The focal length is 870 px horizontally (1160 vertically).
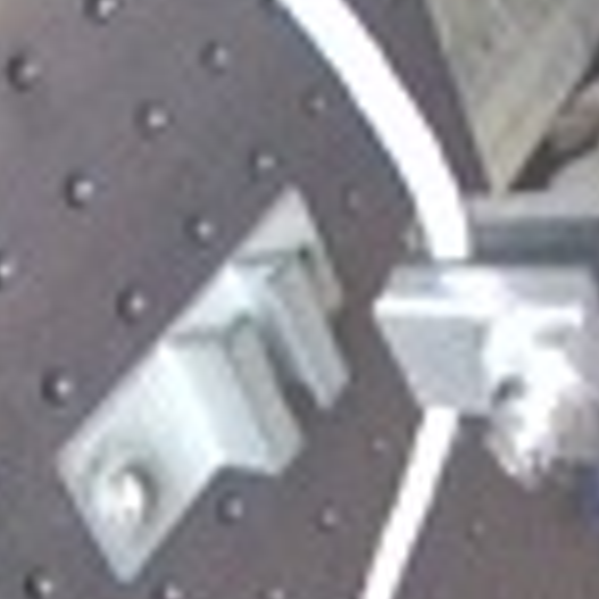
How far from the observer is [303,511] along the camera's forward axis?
0.245 metres

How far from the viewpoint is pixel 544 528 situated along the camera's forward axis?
12.90 inches

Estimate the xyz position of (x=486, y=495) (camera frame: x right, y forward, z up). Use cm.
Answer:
(6.6, 30.2, -5.2)

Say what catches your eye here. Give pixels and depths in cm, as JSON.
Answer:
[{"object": "grey clip fixture", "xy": [220, 411], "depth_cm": 21.0}]

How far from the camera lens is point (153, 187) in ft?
0.704

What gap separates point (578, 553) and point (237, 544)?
0.178m

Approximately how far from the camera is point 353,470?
0.258m

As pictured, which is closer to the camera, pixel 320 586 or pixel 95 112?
pixel 95 112

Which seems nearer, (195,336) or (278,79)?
(195,336)

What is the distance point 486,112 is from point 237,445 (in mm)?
376

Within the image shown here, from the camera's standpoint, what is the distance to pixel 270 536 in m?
0.237

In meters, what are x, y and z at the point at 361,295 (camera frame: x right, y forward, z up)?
(0.019, 0.262, 0.001)

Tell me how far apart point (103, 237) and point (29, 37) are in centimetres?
4.0

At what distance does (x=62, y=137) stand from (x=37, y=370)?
41 millimetres

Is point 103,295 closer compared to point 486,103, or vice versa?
point 103,295

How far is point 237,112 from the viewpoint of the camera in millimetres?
232

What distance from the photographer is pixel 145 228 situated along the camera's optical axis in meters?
0.212

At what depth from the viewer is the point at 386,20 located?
0.273m
